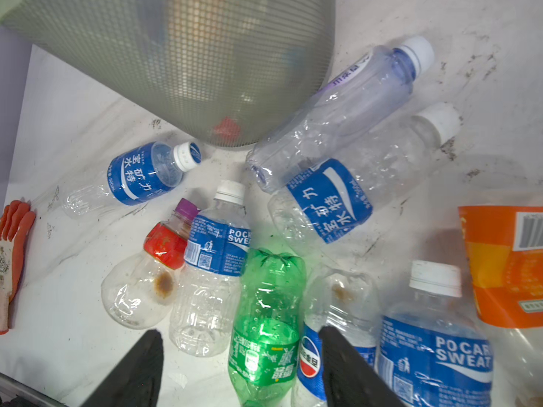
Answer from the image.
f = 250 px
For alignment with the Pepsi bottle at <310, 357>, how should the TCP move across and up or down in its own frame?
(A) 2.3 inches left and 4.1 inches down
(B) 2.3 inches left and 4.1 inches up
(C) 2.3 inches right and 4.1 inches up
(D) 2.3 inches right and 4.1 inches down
D
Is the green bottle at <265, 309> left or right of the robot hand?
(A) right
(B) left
A
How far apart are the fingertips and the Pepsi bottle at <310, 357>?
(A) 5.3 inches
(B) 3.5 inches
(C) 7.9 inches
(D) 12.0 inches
A
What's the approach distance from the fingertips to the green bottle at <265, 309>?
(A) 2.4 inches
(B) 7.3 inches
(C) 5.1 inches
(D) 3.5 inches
D
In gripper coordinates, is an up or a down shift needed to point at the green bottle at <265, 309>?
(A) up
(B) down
B
